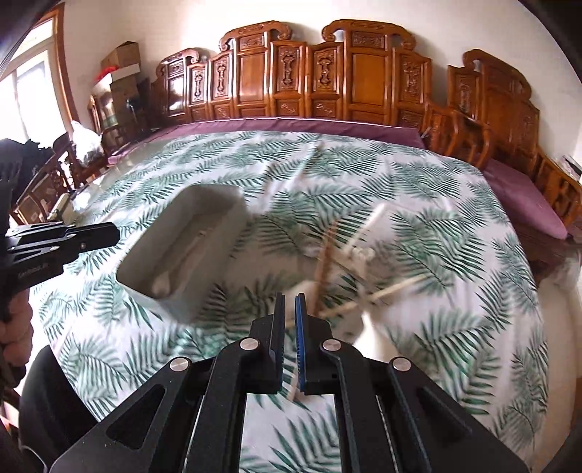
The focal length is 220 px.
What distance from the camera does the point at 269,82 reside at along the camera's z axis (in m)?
1.090

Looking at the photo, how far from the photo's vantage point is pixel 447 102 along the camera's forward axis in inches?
31.56

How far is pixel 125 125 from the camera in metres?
1.247

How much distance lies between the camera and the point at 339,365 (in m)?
0.071

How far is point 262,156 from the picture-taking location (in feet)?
1.684

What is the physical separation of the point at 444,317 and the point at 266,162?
462 millimetres

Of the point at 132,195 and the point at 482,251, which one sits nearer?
the point at 482,251

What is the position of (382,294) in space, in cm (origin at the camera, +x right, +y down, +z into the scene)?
(10.8, 5.7, 24.2)

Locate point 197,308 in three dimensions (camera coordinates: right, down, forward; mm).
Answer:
(-108, 73, 239)

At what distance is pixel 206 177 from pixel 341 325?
0.424 meters

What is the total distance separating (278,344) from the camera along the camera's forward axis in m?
0.082

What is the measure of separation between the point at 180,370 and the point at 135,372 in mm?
217

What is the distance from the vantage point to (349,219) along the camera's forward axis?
13.31 inches

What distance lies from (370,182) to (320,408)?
0.389 metres

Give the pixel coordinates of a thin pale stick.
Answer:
[297,386]

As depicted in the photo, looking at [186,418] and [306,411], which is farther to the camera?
[306,411]

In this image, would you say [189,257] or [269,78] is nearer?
[189,257]

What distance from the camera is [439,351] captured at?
185 mm
